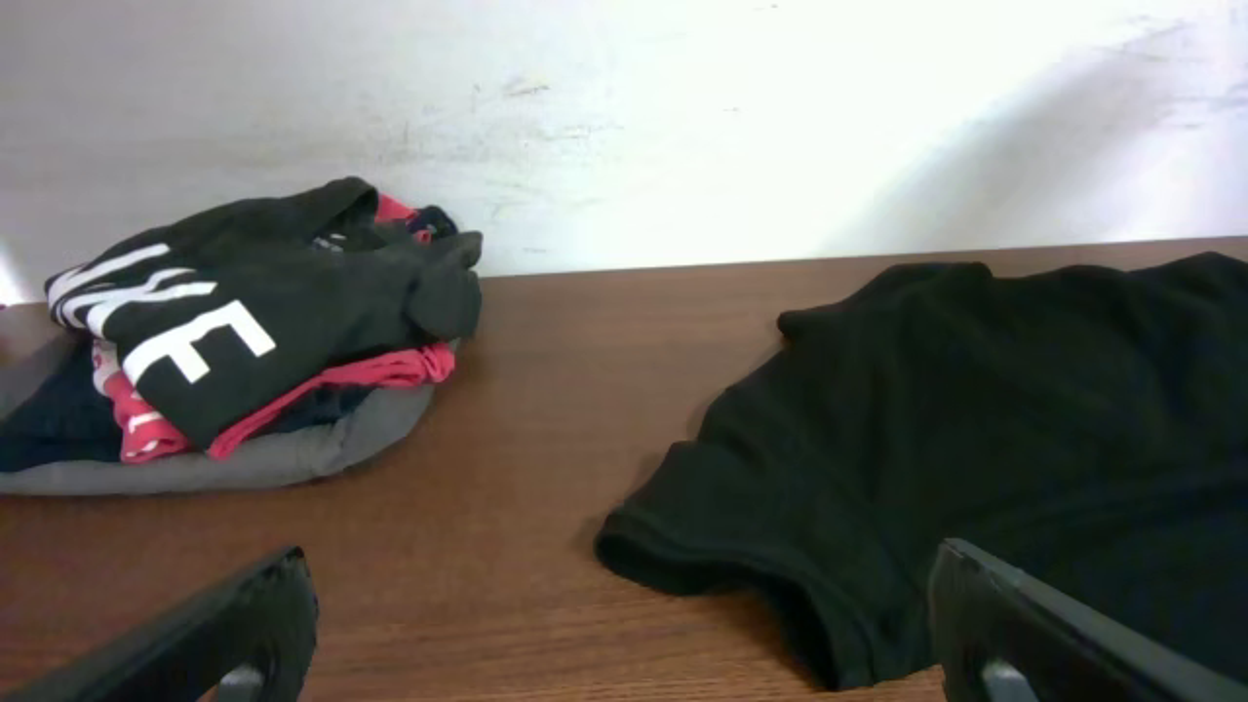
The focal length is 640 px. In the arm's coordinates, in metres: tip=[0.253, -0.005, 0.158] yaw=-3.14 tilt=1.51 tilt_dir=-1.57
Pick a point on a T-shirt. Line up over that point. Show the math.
T-shirt: at (977, 431)
Spot straight below the gripper: below the image
Error right in the image: about 0.206 m
Error up in the image: about 0.240 m
Image right, in the arm's axes = (cos(yaw), sin(yaw)) = (cos(-3.14), sin(-3.14)) = (-1.000, -0.002)
Image up, in the arm's axes = (-sin(yaw), cos(yaw)) = (0.002, -1.000)
Move = error right * image right + error up * image up = 0.206 * (-1.000, -0.002) + 0.240 * (0.002, -1.000) = (-0.206, -0.240) m
Goal = tip + move = (0.253, -0.005) + (-0.206, -0.240) = (0.047, -0.245) m
Distance to move = sqrt((-0.206)^2 + (-0.240)^2) = 0.316 m
Already lined up (within 0.02 m)? 0.316 >= 0.02, so no
